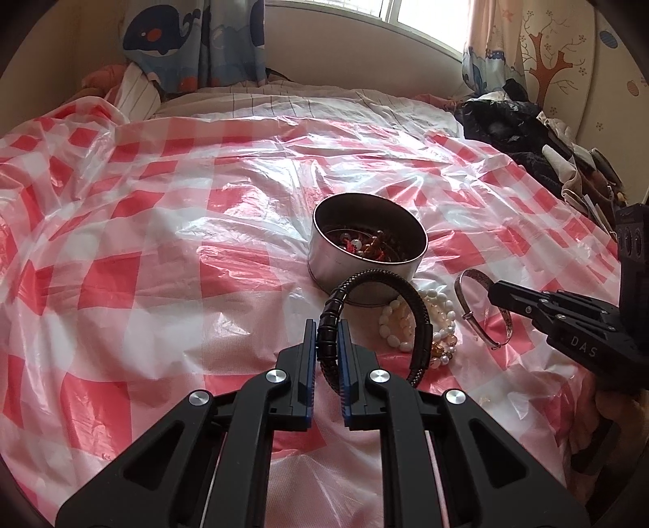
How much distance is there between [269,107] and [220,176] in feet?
1.492

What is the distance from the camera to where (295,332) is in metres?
0.156

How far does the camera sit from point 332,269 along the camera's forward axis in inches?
7.35

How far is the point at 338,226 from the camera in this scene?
9.40 inches

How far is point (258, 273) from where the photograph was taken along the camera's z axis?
0.181 meters

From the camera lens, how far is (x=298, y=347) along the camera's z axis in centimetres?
9.8

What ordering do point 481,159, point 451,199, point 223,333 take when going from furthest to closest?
point 481,159 > point 451,199 > point 223,333

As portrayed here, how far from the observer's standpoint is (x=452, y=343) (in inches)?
6.80

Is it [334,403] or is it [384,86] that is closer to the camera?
[334,403]

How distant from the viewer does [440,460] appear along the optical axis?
5.1 cm

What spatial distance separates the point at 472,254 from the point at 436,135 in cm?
54.6

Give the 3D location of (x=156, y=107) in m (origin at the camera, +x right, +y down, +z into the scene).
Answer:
(-0.477, -0.451, 0.496)

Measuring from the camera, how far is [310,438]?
11.2 centimetres

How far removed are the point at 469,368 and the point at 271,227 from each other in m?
0.214

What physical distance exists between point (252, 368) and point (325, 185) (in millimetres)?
243

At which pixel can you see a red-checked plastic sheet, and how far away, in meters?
(162,252), 0.169 meters

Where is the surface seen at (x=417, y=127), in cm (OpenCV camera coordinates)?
(29.7, -42.8, 65.7)

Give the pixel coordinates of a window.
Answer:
(405, 20)

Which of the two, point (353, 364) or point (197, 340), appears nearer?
point (353, 364)
